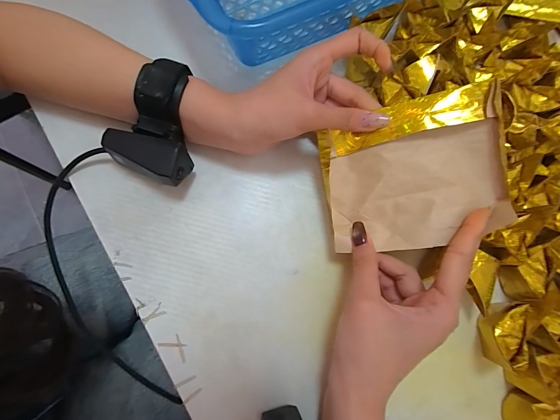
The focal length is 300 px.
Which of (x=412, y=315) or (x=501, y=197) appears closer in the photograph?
(x=412, y=315)

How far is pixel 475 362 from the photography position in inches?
10.45

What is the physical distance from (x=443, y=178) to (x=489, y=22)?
0.627 feet

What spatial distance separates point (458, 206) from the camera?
23.0 cm

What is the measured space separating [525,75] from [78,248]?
0.508m

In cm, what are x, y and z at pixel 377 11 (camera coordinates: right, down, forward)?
(9.6, -19.5, 30.0)

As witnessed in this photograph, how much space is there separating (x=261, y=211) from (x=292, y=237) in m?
0.037

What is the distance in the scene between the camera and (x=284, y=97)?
0.227 meters

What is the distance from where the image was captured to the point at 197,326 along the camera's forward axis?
0.842ft

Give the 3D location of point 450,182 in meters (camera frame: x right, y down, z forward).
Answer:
(0.128, -0.021, 0.229)

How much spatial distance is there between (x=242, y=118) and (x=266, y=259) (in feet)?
0.400

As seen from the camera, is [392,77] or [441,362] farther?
[392,77]

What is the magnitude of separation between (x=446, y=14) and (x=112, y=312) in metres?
0.486

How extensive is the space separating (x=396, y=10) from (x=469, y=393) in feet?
1.158

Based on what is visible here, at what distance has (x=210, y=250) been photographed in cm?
27.2

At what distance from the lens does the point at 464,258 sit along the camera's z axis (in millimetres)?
207

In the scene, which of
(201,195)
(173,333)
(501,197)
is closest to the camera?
(501,197)

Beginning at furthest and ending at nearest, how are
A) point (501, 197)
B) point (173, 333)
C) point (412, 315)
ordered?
point (173, 333) > point (501, 197) > point (412, 315)

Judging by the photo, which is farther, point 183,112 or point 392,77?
point 392,77

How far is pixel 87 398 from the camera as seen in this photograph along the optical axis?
1.160 ft

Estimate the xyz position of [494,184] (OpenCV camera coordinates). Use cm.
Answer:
(15.8, -1.8, 22.4)

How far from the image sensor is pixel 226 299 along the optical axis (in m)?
0.263

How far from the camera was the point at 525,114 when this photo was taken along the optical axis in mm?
293
